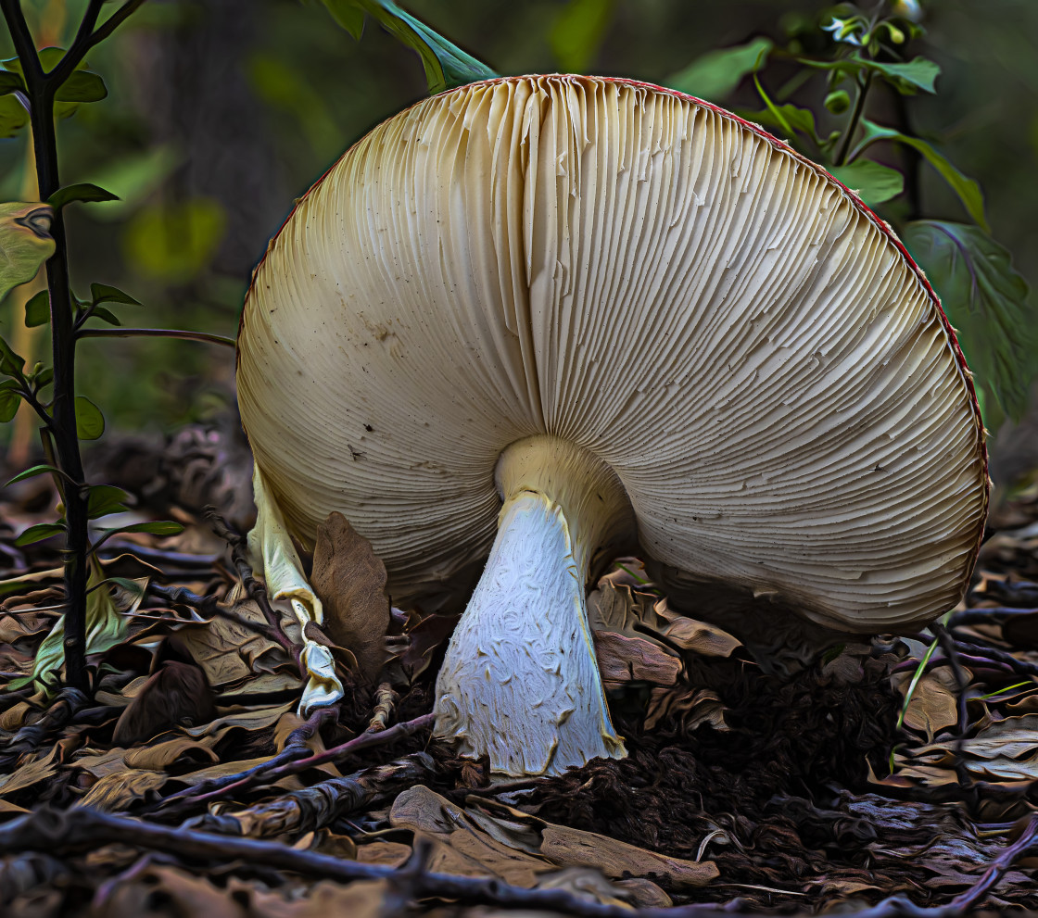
For my lab report, what is the width of the fly agaric mushroom? (in centimetres) Format: JSON
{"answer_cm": 14.9}
How long do you think the dry brown leaf at (529, 845) is? (in centimetres) Format: JSON
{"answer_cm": 5.8}
From this vantage point, how far off is the wood twig at (310, 760)? (in centimetres) Format: JSON
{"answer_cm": 20.6}
